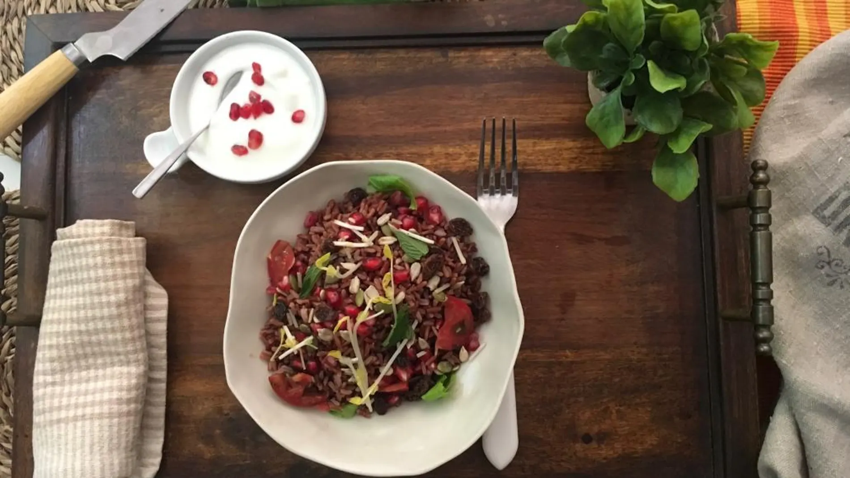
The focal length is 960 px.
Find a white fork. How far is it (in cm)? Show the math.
Location: (501, 215)
Edge pixels: (493, 118), (503, 467)
Size in the image = sqrt((503 - 493)^2 + (467 - 118)^2) = 349 px
True size ≈ 19.6 cm
Distance = focal length * true size / size in the image = 960 * 19.6 / 349 = 53.9 cm
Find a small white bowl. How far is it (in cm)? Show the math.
Location: (234, 162)
Edge pixels: (145, 142), (324, 87)
Size in the image = sqrt((324 - 145)^2 + (142 - 87)^2) = 187 px
True size ≈ 10.8 cm
Distance = focal length * true size / size in the image = 960 * 10.8 / 187 = 55.4 cm
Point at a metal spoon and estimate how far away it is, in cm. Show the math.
Location: (180, 148)
Edge pixels: (138, 197), (241, 73)
Size in the image = sqrt((241 - 138)^2 + (197 - 73)^2) = 161 px
True size ≈ 9.3 cm
Distance = focal length * true size / size in the image = 960 * 9.3 / 161 = 55.5 cm
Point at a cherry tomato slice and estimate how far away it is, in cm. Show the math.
Location: (296, 390)
Edge pixels: (269, 378), (325, 403)
Size in the image = sqrt((325 - 269)^2 + (403 - 378)^2) = 61 px
True size ≈ 3.5 cm
Distance = focal length * true size / size in the image = 960 * 3.5 / 61 = 55.1 cm
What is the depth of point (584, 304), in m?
0.555
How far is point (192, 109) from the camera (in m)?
0.565
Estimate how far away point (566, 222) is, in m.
0.559
